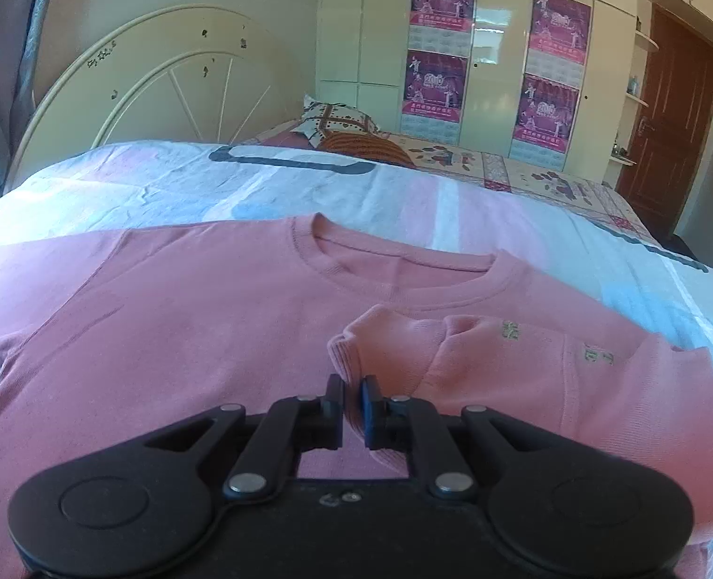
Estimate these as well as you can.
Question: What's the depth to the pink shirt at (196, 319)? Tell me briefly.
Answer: Maybe 0.22 meters.

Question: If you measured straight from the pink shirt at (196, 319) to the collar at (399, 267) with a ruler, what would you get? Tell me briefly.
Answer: The distance is about 0.16 meters.

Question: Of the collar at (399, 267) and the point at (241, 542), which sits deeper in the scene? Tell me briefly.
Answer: The farther one is the collar at (399, 267).

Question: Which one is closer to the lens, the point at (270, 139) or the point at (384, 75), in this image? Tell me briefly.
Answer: That would be the point at (270, 139).

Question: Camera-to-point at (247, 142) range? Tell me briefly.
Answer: About 1.44 meters.

